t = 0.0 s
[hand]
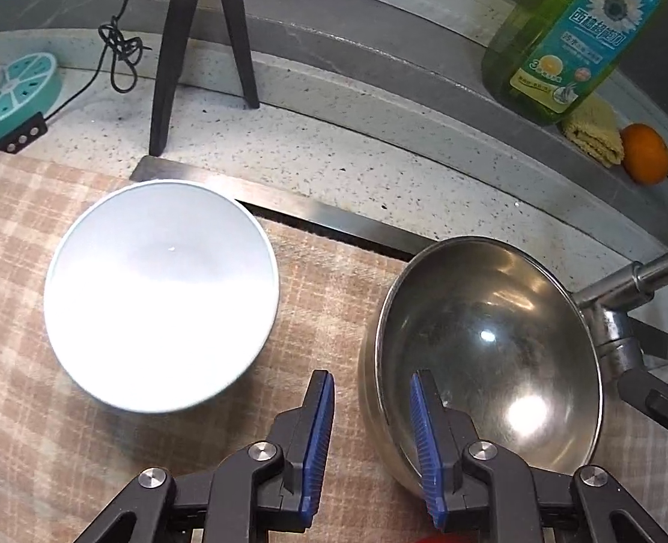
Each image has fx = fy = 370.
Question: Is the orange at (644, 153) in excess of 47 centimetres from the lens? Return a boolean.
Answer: False

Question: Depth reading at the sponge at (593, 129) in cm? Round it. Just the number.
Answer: 27

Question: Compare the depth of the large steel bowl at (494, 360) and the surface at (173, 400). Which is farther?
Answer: large steel bowl at (494, 360)

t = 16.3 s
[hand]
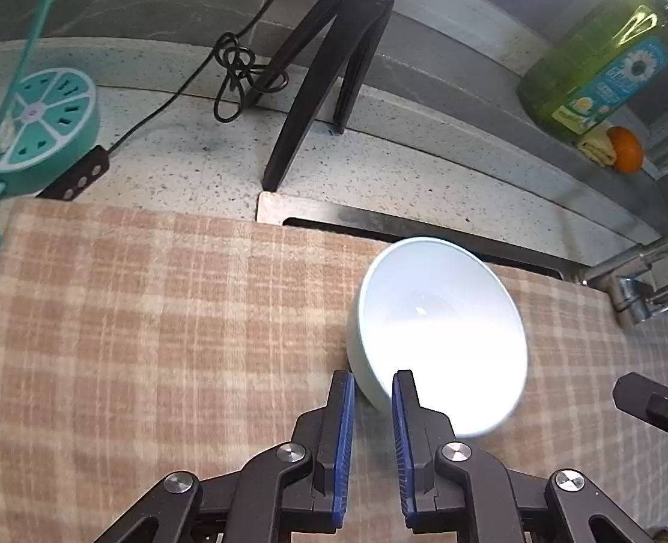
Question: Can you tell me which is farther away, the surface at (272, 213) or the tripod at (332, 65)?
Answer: surface at (272, 213)

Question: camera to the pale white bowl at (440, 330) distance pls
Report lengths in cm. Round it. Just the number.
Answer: 21

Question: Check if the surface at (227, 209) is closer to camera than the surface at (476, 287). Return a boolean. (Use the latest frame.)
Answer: False

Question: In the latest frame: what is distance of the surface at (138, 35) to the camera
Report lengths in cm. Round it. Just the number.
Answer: 23

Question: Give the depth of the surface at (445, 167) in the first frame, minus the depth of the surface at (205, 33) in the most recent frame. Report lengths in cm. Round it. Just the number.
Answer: 10

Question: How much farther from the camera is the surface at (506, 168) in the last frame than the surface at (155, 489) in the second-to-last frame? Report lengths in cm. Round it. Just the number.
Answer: 33

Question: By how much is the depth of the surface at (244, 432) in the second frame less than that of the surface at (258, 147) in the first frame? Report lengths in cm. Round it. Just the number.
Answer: 12

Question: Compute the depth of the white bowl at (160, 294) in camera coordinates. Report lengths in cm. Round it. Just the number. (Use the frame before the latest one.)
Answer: 16

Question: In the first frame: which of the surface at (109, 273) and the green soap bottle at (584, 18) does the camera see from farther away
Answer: green soap bottle at (584, 18)

